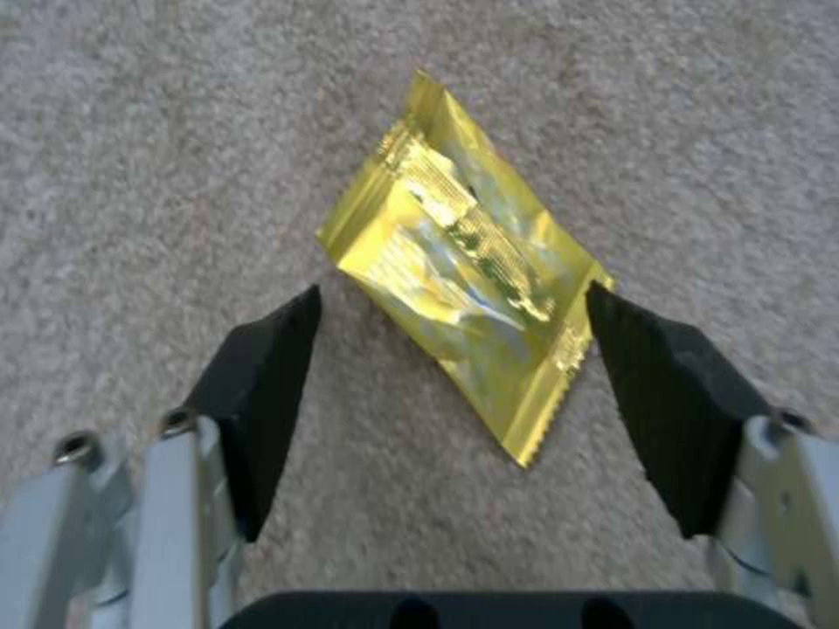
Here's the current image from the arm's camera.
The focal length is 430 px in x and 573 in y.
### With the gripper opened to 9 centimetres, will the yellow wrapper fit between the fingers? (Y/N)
Y

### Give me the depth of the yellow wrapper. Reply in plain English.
Roughly 11.9 centimetres.

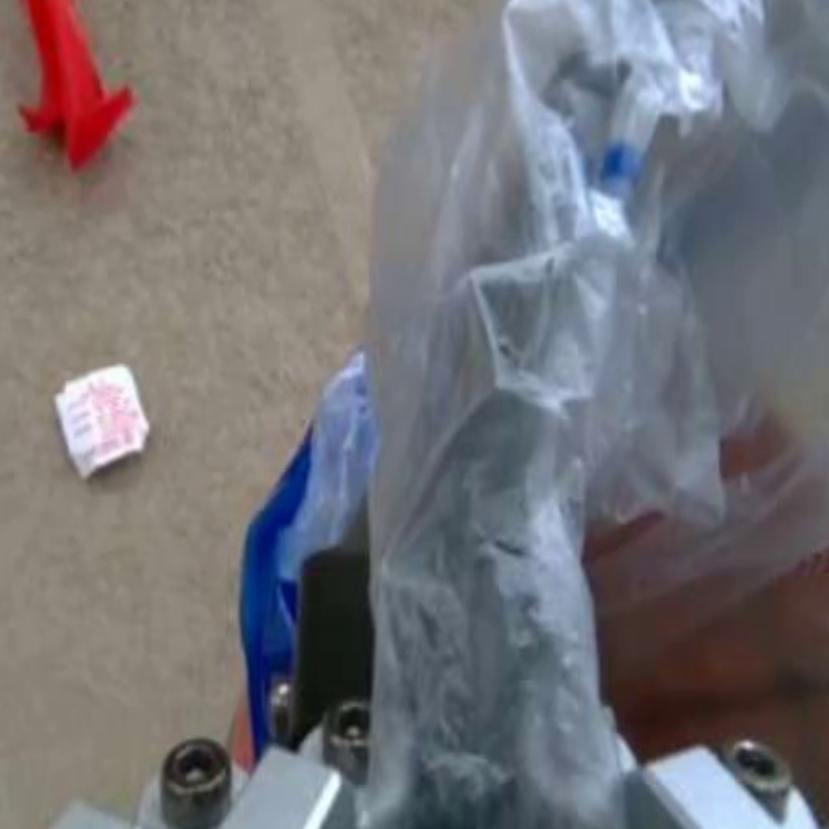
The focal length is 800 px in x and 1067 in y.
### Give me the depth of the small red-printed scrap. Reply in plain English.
Roughly 46.5 centimetres.

